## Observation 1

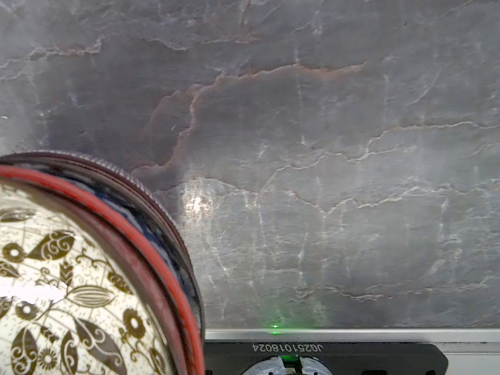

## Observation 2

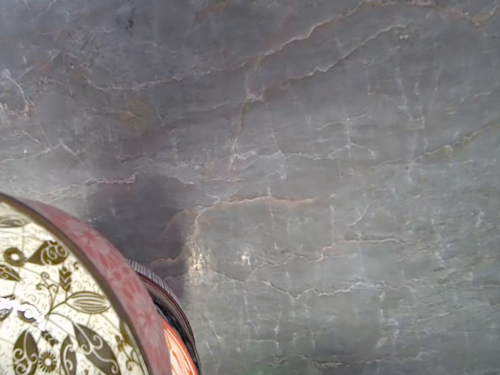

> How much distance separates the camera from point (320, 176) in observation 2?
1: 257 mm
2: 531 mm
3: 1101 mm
1: 257 mm
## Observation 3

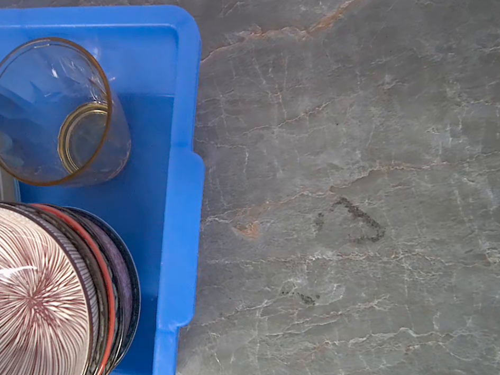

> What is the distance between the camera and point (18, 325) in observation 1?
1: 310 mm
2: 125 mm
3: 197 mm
2: 125 mm
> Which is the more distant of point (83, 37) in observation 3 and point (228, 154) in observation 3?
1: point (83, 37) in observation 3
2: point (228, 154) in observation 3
2: point (228, 154) in observation 3
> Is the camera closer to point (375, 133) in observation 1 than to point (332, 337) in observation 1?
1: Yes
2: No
1: Yes
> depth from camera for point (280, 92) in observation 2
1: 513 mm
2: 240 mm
2: 240 mm
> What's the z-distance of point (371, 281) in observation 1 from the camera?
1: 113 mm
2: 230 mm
2: 230 mm
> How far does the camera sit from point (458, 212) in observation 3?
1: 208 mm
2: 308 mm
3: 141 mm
2: 308 mm
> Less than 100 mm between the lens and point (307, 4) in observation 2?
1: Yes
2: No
2: No
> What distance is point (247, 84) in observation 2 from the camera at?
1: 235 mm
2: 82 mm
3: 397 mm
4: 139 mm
1: 235 mm
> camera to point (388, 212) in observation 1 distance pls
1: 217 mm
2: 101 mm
1: 217 mm
